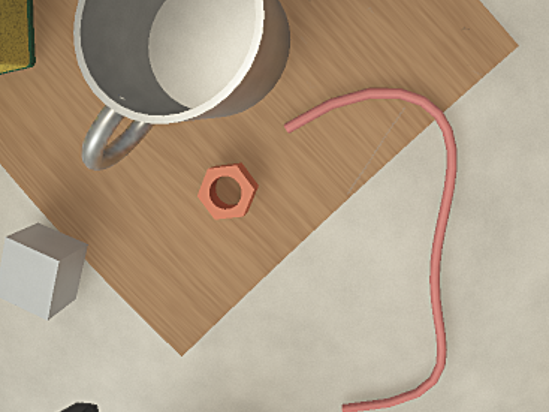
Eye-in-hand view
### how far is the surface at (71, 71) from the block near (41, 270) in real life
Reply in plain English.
The vector from the block near (41, 270) to the surface at (71, 71) has a length of 10.8 cm.

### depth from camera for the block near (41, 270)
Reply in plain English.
The camera sees the block near (41, 270) at a depth of 28.5 cm.

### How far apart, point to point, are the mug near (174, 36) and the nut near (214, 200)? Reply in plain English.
The distance from the mug near (174, 36) to the nut near (214, 200) is 8.7 cm.

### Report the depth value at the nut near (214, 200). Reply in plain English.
Measured from the camera, the nut near (214, 200) is 29.3 cm away.

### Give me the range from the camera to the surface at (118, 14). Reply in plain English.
From where the picture was taken, the surface at (118, 14) is about 24.4 cm away.

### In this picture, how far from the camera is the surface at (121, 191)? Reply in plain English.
In camera coordinates, the surface at (121, 191) has a depth of 30.8 cm.

